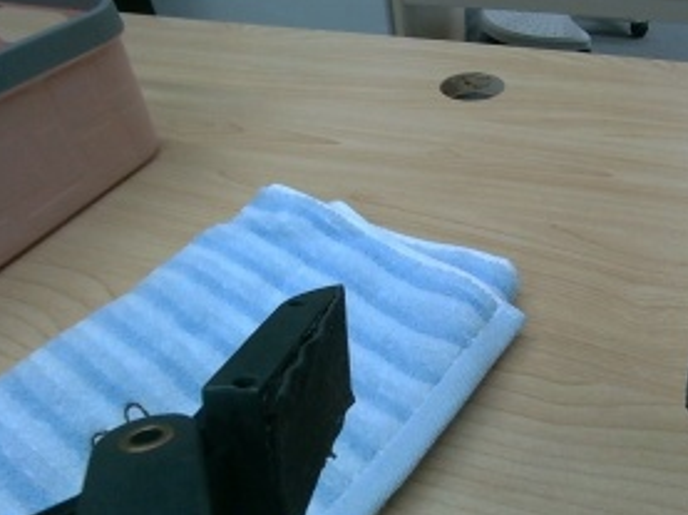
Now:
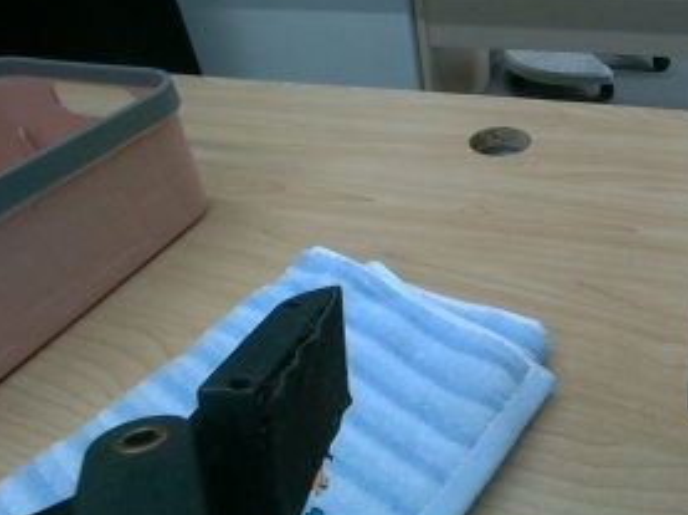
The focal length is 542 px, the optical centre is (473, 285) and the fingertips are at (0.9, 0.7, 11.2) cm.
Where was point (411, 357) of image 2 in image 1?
[373, 295]
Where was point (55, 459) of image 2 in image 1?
out of view
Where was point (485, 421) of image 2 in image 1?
[450, 358]
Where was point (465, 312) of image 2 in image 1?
[432, 251]
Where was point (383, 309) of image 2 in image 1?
[345, 247]
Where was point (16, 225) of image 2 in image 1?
out of view
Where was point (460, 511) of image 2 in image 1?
[422, 449]
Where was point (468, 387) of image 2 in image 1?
[433, 324]
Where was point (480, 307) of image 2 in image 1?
[448, 246]
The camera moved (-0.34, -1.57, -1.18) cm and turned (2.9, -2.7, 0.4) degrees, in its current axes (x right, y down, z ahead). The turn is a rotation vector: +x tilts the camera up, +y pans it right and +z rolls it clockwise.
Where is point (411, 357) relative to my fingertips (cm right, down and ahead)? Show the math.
Match in image 1: (373, 295)
Lens distortion: small
Corrected for the turn = (373, 295) rotated by (-2.9, 2.7, -0.4) degrees = (399, 323)
Shift in y = 323 - 357 = -34 px
Pixels from centre = 323 - 285 = 38 px
Depth = (focal length * move down - pixels from centre * move ahead) / shift = (542 * (-1.57) - 38 * (-1.18)) / (-34) = (-850.94 - (-44.84)) / (-34) = -806.1 / (-34) = 23.7 cm
Right of the camera = (x - centre x) * depth / focal length = (411 - 473) * 23.7 / 542 = -2.7 cm
Down from the camera = (y - centre y) * depth / focal length = (357 - 285) * 23.7 / 542 = 3.1 cm
Offset = (right, down, depth) - fingertips = (-2.7, 3.1, 23.7) - (0.9, 0.7, 11.2) = (-3.6, 2.4, 12.5) cm
Between the fingers? no
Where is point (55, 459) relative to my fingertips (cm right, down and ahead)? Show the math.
Match in image 1: out of view, so can't triangulate
Depth: about 20.9 cm
Right of the camera: about -16.3 cm
Down from the camera: about 6.8 cm
Offset = (right, down, depth) - fingertips = (-16.3, 6.8, 20.9) - (0.9, 0.7, 11.2) = (-17.2, 6.1, 9.7) cm
Between the fingers? no
